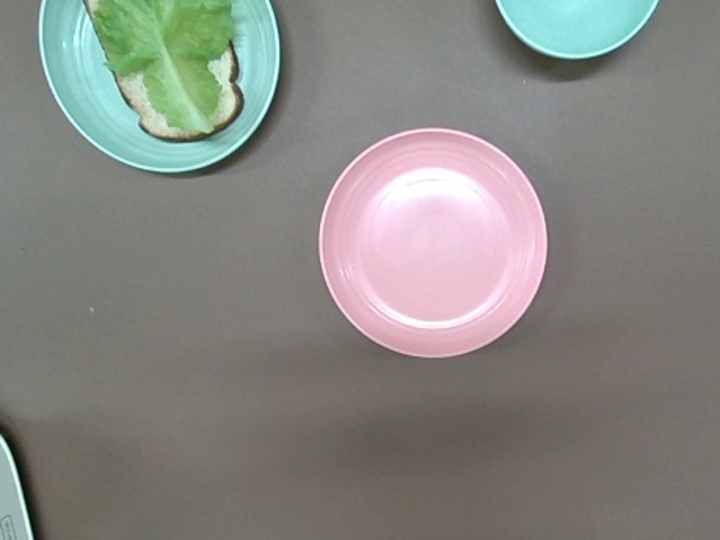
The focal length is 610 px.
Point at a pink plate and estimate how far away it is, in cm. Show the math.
Position in the image: (433, 244)
Edge pixels: (319, 243), (548, 243)
Size in the image = 548 - 319 = 229 px
Actual size ≈ 19.9 cm
Depth = focal length × actual size / size in the image = 610 × 19.9 / 229 = 53.0 cm
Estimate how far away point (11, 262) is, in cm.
55.9
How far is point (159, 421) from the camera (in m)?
0.588
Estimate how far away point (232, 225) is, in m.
0.550
